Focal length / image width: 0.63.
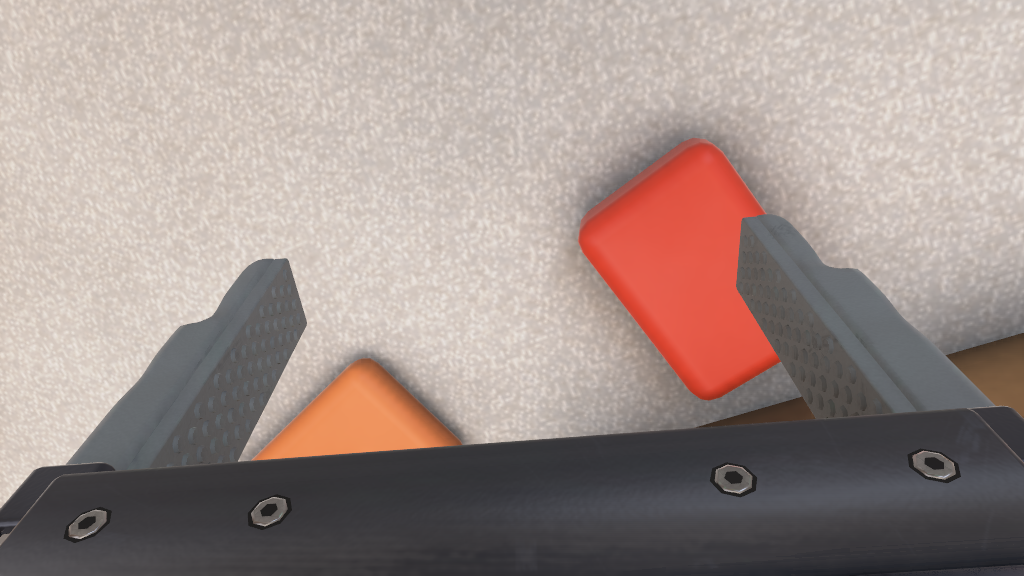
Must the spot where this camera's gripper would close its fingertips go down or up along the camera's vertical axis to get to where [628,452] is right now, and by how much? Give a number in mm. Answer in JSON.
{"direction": "down", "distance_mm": 23}

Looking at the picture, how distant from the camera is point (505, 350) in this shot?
1.079 ft

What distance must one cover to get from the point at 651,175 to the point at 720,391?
99mm

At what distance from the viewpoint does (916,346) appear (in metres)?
0.105

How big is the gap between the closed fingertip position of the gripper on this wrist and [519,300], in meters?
0.156

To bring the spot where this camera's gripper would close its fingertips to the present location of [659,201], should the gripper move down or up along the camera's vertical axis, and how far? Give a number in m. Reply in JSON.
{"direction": "up", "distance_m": 0.031}

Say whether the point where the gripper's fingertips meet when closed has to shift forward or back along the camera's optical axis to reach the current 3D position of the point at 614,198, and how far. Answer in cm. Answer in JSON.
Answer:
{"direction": "forward", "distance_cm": 11.2}

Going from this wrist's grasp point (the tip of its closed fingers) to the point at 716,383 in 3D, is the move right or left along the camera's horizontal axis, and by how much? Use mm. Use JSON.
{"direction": "right", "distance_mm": 88}

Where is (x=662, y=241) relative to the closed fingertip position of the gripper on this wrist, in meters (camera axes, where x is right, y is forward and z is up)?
(0.061, 0.101, 0.015)

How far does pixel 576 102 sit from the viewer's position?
0.288 metres

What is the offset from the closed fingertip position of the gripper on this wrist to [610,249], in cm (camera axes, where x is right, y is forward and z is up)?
(4.0, 10.5, 1.2)

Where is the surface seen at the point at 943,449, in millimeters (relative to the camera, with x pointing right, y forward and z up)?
(46, 70, -17)

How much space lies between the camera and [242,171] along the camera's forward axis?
1.045ft

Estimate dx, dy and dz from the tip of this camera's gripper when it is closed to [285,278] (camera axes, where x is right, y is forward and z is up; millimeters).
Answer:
(-56, -6, -2)

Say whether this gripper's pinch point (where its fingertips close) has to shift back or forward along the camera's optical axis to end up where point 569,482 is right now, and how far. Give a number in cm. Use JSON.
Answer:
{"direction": "back", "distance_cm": 9.3}

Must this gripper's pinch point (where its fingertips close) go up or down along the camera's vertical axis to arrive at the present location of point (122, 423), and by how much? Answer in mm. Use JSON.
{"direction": "down", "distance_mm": 26}

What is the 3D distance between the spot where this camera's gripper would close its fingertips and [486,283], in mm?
156

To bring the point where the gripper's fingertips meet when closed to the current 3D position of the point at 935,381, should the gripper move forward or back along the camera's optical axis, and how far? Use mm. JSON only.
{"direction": "back", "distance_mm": 66}

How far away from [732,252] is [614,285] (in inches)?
1.95

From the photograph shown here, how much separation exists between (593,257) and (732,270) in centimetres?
5.7
